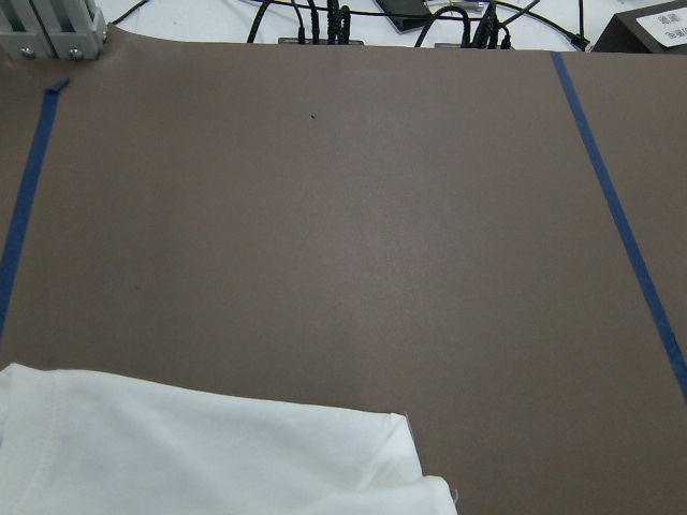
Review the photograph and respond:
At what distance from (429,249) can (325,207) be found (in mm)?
75

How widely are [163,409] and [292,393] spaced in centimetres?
6.7

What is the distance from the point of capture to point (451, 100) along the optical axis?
0.396 metres

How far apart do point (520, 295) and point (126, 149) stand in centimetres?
27.9

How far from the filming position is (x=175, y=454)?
0.818ft

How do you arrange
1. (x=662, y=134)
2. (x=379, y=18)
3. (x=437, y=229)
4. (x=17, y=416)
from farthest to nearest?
(x=379, y=18), (x=662, y=134), (x=437, y=229), (x=17, y=416)

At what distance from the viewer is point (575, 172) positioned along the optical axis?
373mm

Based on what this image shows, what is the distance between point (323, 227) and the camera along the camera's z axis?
325 mm

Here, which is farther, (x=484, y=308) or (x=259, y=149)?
(x=259, y=149)

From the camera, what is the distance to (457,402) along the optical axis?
0.914 feet

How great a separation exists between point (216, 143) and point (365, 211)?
116 mm

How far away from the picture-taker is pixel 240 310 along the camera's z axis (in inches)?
11.46

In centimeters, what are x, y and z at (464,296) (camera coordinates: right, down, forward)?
(7.5, 2.6, 31.2)

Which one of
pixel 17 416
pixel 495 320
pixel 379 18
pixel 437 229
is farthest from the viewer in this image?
pixel 379 18

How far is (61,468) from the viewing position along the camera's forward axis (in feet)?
0.791

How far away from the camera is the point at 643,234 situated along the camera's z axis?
1.152 feet

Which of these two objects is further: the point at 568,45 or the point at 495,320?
the point at 568,45

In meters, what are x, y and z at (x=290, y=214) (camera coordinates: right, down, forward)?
(-0.036, -0.028, 0.327)

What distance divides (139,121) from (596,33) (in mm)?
563

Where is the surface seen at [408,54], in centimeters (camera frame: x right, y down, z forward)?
(5.3, -16.9, 41.6)

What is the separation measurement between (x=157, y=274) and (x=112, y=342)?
0.046m

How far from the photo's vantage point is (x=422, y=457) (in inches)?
10.31
